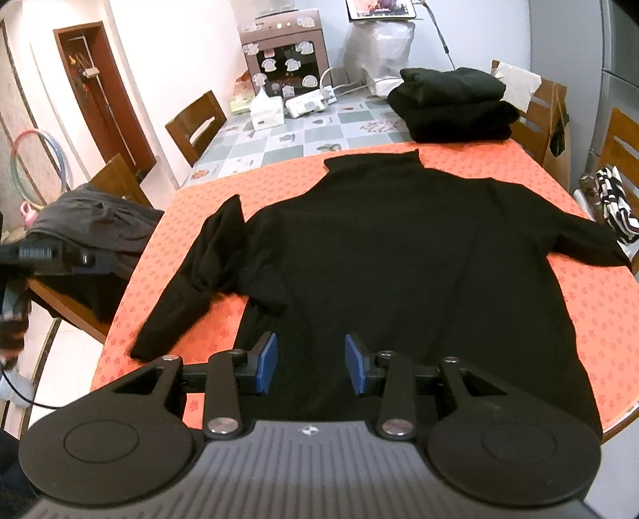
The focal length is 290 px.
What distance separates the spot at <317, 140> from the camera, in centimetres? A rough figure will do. Roughly 68cm.
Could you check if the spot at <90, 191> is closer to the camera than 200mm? No.
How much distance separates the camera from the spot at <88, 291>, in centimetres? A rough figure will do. Roughly 50cm.
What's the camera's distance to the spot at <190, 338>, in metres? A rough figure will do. Roughly 0.34m.
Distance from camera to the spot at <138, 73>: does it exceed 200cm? No.
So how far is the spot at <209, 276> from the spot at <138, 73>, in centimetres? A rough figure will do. Roughly 124cm.
